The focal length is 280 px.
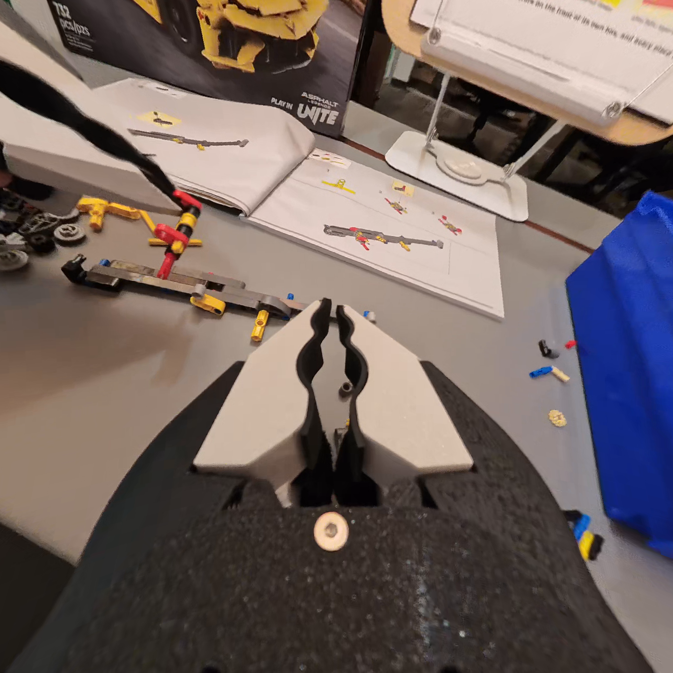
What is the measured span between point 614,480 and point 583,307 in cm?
17.4

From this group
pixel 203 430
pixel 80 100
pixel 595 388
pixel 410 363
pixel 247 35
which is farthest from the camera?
pixel 247 35

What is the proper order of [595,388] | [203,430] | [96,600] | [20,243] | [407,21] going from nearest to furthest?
[96,600]
[203,430]
[20,243]
[595,388]
[407,21]

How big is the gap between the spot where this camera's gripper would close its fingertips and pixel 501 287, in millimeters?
230

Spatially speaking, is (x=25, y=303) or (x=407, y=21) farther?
(x=407, y=21)

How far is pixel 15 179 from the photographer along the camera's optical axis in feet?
0.435

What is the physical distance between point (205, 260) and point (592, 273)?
38.2 centimetres

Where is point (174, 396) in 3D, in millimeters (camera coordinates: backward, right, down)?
(-170, -98, 36)

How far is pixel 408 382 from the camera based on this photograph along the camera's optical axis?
87mm

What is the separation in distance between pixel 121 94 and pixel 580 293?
58.7 cm

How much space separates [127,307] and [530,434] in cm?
30.4

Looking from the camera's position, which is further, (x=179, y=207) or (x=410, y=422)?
(x=179, y=207)

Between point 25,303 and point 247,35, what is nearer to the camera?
point 25,303

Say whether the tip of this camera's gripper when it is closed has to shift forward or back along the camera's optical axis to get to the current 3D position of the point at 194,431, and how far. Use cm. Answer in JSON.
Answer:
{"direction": "back", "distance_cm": 8.0}

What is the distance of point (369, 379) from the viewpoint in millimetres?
88

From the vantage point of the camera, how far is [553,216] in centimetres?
43.7

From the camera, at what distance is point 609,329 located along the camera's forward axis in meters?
0.244

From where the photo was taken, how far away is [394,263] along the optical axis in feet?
0.928

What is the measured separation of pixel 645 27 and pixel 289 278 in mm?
398

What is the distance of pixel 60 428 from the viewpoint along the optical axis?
5.87 inches

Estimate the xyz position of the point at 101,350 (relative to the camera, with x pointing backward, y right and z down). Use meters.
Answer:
(-0.176, -0.146, 0.009)

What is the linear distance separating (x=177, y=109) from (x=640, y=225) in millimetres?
520

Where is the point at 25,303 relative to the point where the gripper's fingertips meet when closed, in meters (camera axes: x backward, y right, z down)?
(-0.029, -0.199, -0.006)

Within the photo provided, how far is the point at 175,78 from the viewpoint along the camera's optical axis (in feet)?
1.271

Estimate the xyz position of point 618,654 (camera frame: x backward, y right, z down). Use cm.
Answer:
(-4.0, 4.0, 4.5)

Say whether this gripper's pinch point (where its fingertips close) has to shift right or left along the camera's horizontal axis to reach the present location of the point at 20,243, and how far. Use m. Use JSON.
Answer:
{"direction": "left", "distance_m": 0.219}

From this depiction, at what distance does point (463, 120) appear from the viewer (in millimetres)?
2802
